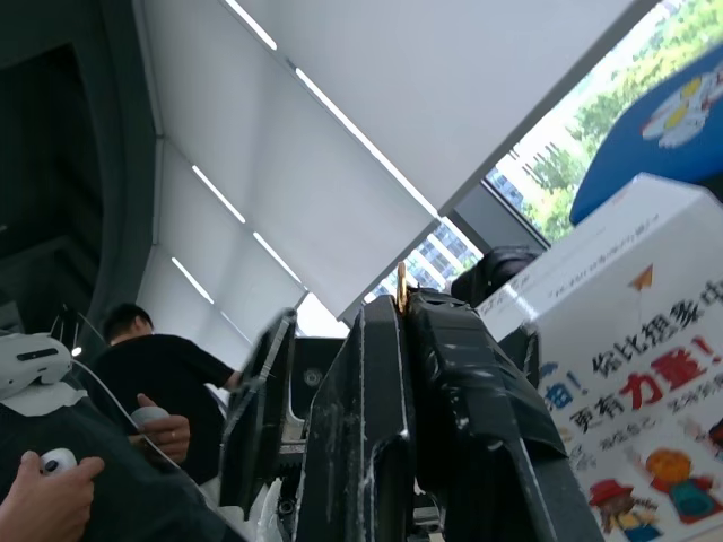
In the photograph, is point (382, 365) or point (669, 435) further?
point (669, 435)

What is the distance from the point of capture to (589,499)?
240 millimetres

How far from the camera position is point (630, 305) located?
0.21 metres

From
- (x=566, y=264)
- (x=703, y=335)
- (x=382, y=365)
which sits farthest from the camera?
(x=566, y=264)

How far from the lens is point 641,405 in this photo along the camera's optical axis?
216 millimetres

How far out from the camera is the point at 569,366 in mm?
226

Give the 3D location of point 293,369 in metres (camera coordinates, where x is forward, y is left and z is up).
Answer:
(0.174, 0.024, -0.038)

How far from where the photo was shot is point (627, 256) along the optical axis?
0.20 m

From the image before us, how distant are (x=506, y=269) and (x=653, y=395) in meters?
0.77

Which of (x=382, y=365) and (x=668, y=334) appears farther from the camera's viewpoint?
(x=668, y=334)

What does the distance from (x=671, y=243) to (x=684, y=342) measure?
0.154 feet

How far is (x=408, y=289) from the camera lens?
0.317 ft

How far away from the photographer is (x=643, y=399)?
0.21 metres

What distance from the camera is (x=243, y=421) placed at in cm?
12.1

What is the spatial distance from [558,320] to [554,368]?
0.03 meters

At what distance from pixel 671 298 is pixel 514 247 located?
0.82 meters

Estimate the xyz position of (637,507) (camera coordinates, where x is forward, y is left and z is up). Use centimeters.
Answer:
(23.0, -14.9, -12.3)

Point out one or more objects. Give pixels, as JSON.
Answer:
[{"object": "person", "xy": [147, 390]}]
